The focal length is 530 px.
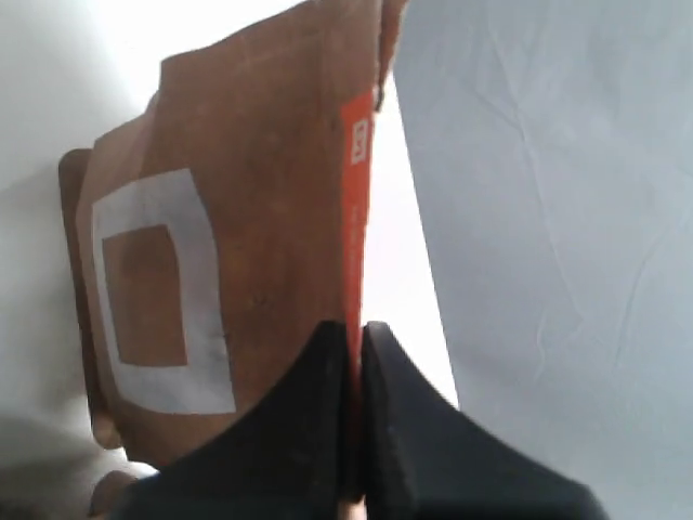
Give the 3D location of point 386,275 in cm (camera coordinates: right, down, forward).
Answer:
(2.7, 2.4, 35.5)

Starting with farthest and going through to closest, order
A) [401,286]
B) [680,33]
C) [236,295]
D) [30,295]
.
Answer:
[680,33] → [401,286] → [30,295] → [236,295]

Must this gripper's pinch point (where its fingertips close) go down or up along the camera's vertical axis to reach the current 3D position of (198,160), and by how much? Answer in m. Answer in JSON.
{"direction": "up", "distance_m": 0.055}

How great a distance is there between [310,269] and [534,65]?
0.60m

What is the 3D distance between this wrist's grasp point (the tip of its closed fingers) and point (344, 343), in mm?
21

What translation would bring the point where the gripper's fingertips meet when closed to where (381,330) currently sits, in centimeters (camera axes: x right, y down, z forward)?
(0.6, -1.5, -0.9)

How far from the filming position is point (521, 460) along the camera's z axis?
6.4cm

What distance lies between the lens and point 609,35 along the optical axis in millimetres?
568

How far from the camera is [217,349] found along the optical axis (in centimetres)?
15.3

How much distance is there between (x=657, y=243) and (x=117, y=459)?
582 mm

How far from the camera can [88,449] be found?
0.747 ft

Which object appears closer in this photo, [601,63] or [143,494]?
[143,494]

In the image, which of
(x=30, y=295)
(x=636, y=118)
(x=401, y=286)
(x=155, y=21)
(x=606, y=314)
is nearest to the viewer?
(x=30, y=295)

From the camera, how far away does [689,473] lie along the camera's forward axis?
65.6 cm

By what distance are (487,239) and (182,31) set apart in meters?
0.57

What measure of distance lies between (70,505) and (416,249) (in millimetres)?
246

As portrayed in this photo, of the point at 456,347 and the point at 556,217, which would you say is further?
the point at 456,347

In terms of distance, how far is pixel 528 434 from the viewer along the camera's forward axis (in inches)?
32.52

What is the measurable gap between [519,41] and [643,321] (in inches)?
14.26

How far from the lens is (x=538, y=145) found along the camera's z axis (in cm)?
66.4

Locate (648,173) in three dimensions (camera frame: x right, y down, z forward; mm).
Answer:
(328, -71, 585)

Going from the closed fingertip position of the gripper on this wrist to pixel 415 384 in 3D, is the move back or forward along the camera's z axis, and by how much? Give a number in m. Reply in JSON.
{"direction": "back", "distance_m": 0.032}

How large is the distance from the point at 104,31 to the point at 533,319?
65.6 cm

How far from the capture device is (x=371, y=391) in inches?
3.47

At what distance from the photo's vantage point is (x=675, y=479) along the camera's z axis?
0.67 m

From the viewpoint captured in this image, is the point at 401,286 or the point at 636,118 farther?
the point at 636,118

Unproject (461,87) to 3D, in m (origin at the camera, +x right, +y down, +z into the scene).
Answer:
(0.155, -0.203, 0.715)
